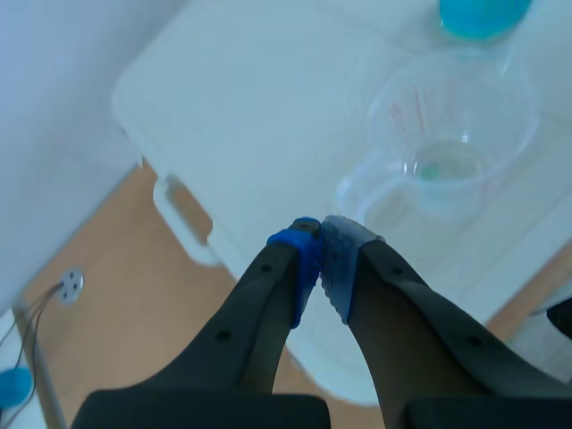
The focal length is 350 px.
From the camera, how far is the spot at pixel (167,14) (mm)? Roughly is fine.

About 621 mm

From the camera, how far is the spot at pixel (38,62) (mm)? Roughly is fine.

About 543 mm

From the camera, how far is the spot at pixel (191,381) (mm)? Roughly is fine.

About 59 mm

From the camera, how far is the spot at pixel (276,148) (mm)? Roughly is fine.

About 355 mm

